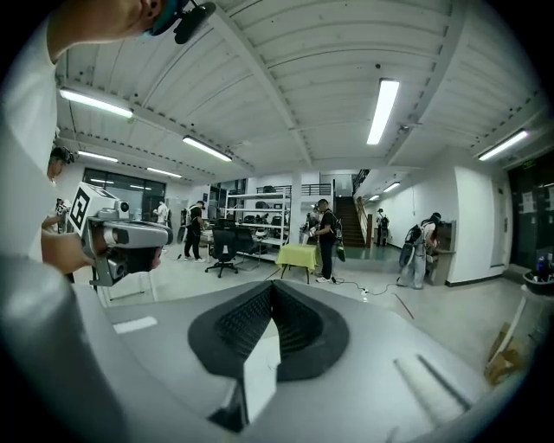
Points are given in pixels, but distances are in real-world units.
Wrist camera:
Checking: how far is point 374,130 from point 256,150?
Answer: 2.7 m.
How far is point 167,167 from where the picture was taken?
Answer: 3.9 m.
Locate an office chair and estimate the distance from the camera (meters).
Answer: 223,246, 2.5 m
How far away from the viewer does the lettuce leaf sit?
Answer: Not visible.
